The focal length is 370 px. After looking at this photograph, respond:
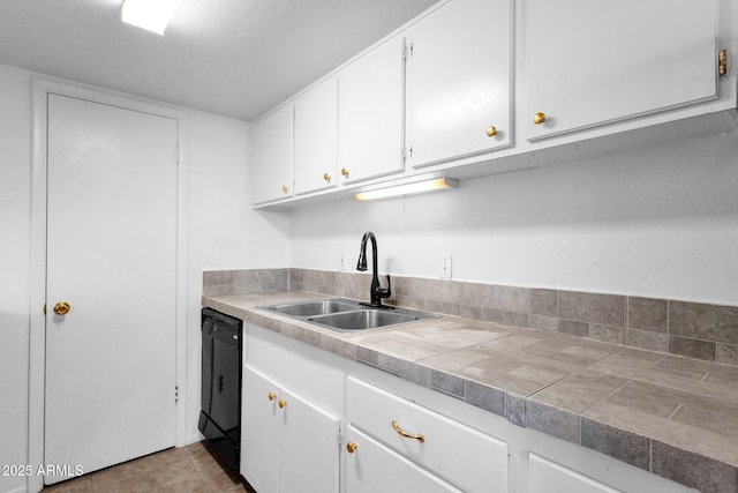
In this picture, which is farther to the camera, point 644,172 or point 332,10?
point 332,10

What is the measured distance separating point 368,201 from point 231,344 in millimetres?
1113

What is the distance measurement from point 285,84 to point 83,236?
142 cm

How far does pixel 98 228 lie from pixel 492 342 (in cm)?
220

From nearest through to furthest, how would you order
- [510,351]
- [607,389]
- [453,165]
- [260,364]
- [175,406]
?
[607,389] < [510,351] < [453,165] < [260,364] < [175,406]

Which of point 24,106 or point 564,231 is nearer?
point 564,231

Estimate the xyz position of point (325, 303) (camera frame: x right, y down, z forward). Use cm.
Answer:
(-26, 34, 219)

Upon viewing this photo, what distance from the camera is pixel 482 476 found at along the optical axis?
0.83 m

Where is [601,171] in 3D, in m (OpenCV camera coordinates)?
(0.79, -0.26, 1.25)

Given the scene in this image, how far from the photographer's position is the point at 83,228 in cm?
206

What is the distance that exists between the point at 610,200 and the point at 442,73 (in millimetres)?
731

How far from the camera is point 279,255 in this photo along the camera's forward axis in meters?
2.80

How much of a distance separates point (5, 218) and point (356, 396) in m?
2.04

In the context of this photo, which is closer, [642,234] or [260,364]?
[642,234]

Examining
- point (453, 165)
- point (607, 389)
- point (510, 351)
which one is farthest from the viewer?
point (453, 165)

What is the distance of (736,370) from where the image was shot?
37.6 inches

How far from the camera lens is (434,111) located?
4.49 feet

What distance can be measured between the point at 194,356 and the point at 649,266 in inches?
98.0

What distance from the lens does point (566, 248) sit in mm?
1328

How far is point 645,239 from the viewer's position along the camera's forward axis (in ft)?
3.78

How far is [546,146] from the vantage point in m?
1.09

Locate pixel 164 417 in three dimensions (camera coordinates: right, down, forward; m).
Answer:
(-1.29, 1.07, 2.30)

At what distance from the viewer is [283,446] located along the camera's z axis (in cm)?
157
